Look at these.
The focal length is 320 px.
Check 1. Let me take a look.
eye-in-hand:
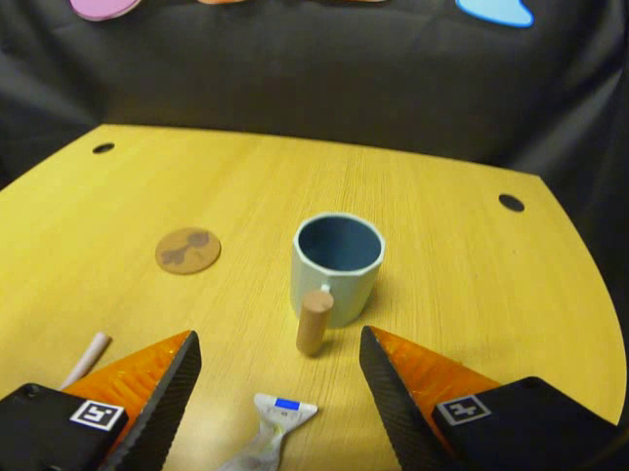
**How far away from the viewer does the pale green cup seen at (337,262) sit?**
about 32.6 cm

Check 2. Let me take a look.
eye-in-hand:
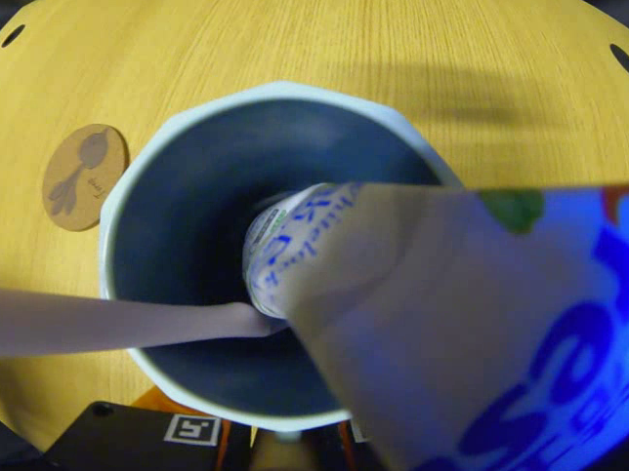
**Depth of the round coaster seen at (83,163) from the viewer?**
about 16.3 cm

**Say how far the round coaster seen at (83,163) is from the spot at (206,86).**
about 10.4 cm

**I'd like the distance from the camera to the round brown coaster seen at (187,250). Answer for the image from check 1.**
about 35.3 cm

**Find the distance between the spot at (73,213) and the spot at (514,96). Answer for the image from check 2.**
about 31.0 cm

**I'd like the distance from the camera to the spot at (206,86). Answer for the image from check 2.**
about 17.0 cm

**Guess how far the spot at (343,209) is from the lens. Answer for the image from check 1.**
about 44.9 cm

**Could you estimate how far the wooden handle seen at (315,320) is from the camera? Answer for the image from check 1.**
about 21.6 cm

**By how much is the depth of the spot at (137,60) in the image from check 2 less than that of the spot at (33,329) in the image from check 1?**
5.4 cm

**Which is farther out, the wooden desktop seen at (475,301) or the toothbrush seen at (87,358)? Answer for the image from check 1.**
the wooden desktop

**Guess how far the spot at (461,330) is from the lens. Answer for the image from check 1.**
about 29.8 cm

